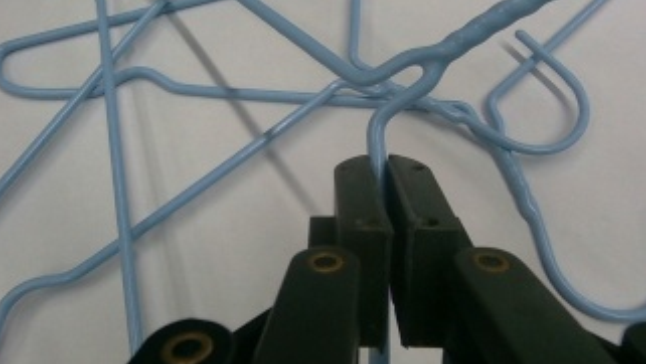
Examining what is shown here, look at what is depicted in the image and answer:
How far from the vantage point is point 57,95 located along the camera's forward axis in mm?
197

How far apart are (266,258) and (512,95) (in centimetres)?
12.8

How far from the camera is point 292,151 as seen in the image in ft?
0.604

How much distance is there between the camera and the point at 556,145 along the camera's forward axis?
0.589 ft

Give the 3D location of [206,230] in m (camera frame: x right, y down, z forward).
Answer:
(-0.045, 0.019, 0.172)

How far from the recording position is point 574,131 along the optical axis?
18.0 centimetres

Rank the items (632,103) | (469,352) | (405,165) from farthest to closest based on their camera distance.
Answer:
1. (632,103)
2. (405,165)
3. (469,352)

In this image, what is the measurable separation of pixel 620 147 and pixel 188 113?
186mm

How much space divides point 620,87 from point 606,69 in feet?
0.035

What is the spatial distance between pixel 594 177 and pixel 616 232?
0.023 meters

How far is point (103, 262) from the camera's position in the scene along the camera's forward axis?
16.8 centimetres

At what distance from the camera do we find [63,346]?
157mm

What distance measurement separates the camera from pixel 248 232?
0.171 meters

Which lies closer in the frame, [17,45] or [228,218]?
[228,218]

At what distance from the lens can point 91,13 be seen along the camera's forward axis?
0.217 m

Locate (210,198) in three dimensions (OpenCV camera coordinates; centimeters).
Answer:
(-4.5, 0.6, 17.7)

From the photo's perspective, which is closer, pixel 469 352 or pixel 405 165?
pixel 469 352

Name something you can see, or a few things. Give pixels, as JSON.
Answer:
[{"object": "hanger hook", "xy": [379, 131]}]
